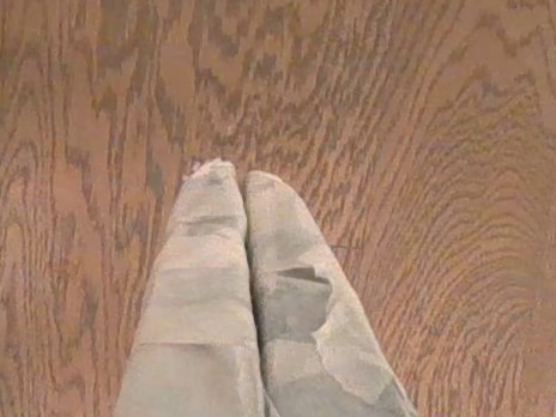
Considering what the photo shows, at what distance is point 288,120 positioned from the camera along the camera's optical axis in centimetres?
53.9

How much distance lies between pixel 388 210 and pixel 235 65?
0.483ft

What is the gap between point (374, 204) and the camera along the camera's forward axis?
21.90 inches

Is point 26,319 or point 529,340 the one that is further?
point 529,340

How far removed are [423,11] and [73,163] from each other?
0.259m

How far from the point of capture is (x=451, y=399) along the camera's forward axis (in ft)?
1.909

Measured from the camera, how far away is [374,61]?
0.545 m

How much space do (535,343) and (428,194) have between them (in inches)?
5.39

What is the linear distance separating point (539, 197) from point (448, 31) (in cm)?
13.4

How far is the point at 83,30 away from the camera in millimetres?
509

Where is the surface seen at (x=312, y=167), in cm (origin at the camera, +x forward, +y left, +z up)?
(54.6, -2.1, 2.8)

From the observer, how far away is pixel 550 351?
1.941ft

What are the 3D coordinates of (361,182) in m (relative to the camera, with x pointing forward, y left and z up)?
(0.553, -0.055, 0.017)

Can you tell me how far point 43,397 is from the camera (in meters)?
0.527

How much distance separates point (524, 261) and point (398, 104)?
14.6 cm

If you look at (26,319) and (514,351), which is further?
(514,351)

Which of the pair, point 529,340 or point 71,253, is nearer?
point 71,253

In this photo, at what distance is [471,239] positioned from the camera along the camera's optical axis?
0.572 metres

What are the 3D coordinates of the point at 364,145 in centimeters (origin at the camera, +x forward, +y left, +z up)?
(55.0, -5.7, 4.3)

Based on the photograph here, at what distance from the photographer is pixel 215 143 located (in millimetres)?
531

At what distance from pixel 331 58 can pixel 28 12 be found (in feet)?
0.677
